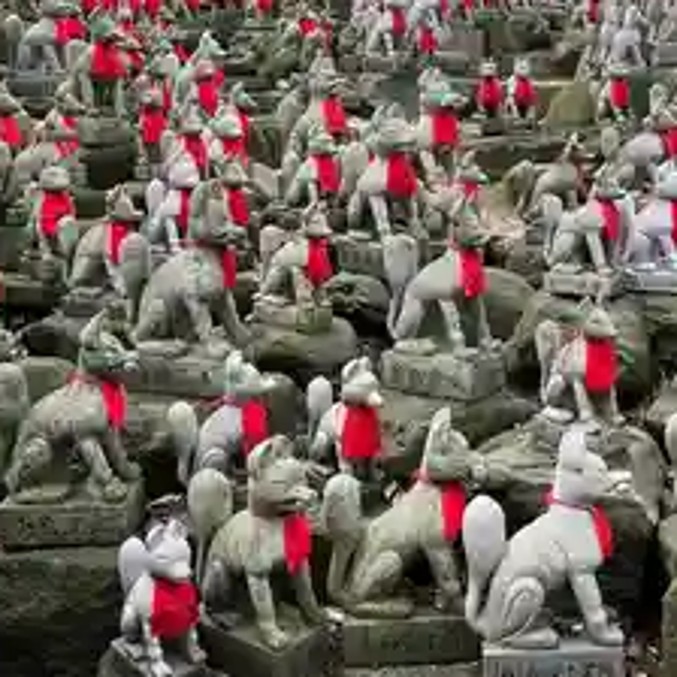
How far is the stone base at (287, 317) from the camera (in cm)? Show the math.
Edges: (251, 311), (334, 318)
Physical size ≈ 39.1 cm
Size in the image = √((334 − 251)² + (318 − 311)²) = 83 px
Focal length ≈ 1320 px
Depth = focal length × physical size / size in the image = 1320 × 39.1 / 83 = 621.8 cm
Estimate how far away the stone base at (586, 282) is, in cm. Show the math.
Edges: (543, 278), (619, 287)
Physical size ≈ 36.5 cm
Size in the image = √((619 − 543)² + (287 − 278)²) = 77 px
Depth = focal length × physical size / size in the image = 1320 × 36.5 / 77 = 625.7 cm
